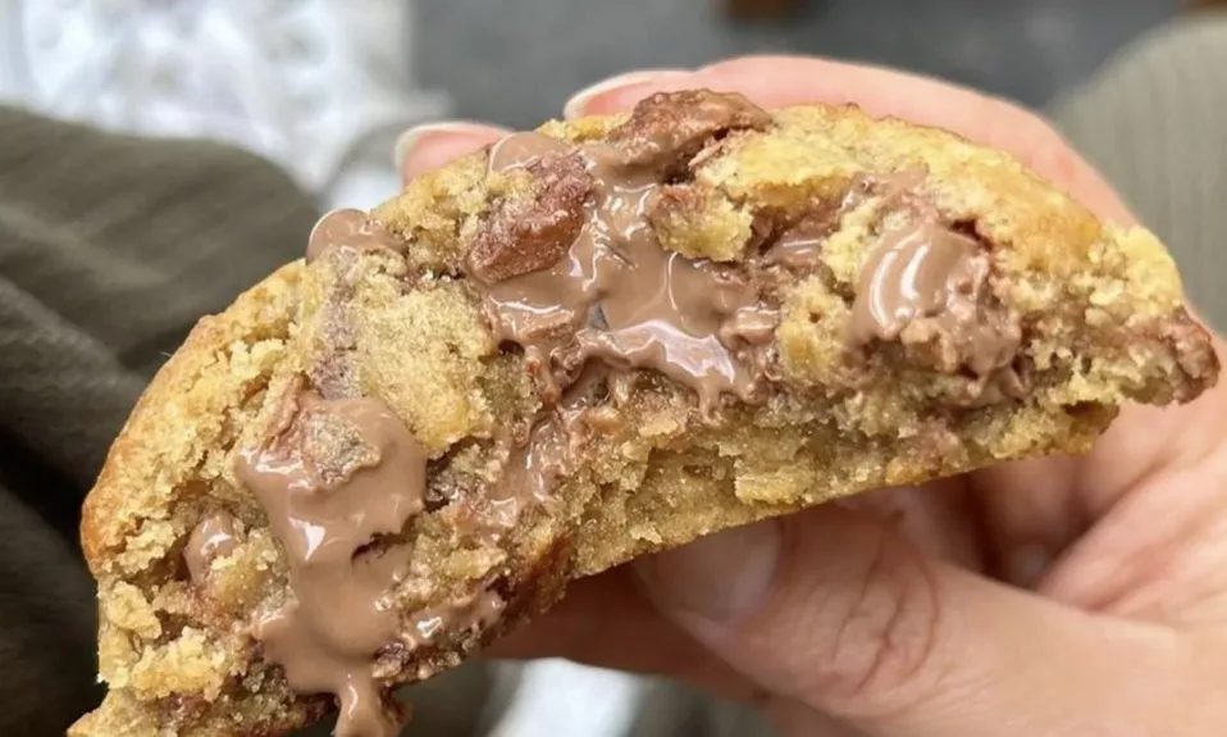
The z-distance from the camera to the chocolate chunk near (682, 127) is 19.2 centimetres.
